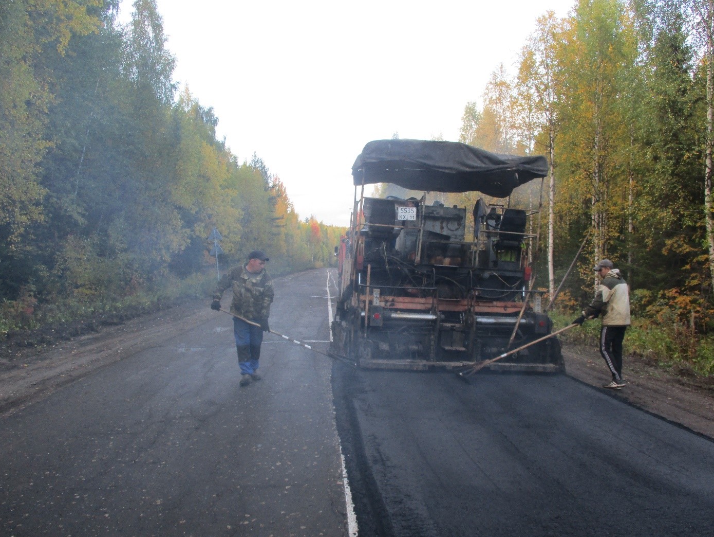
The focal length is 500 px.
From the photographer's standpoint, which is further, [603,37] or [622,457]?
[603,37]

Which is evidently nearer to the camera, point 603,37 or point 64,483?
point 64,483

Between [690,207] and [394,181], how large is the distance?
8212 millimetres

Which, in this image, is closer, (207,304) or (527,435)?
(527,435)

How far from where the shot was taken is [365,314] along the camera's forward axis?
7.44 metres

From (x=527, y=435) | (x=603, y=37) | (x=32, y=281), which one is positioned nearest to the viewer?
(x=527, y=435)

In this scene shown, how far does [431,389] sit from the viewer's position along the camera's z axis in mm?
6503

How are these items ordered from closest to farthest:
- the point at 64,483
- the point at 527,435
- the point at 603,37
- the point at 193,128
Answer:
the point at 64,483
the point at 527,435
the point at 603,37
the point at 193,128

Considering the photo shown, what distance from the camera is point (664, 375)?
8.10 metres

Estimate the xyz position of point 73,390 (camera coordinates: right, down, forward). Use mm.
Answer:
(-3681, 1585, 6514)

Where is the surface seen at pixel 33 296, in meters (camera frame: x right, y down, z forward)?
(-9.66, 0.84, 15.06)

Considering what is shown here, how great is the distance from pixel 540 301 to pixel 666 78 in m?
8.94

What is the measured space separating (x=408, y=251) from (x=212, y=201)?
92.7ft

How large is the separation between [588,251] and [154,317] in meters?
15.1

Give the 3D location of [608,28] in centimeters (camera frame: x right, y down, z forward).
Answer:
(984, -938, 1926)

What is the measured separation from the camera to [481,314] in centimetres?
784

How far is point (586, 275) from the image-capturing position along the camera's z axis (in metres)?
17.3

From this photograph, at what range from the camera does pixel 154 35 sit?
2701 cm

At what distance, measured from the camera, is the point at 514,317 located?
783 centimetres

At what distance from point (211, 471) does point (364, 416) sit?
1.82 m

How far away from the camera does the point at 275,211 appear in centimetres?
5570

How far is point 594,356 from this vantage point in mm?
9669

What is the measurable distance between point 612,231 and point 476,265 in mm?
10937
